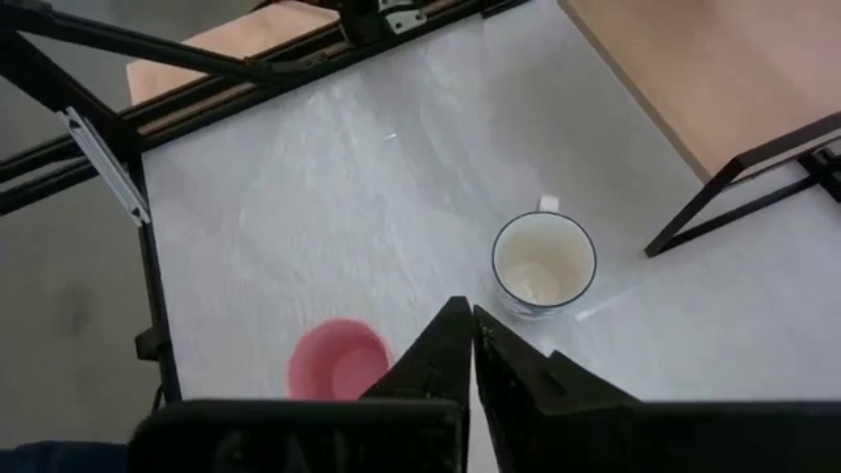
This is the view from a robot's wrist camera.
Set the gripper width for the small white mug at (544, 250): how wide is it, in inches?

It's about 3.5 in across.

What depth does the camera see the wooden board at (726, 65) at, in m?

It's roughly 0.349 m from the lens.

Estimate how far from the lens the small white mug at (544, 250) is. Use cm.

35.8 cm or so.

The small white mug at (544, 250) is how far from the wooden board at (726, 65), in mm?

approx 214 mm

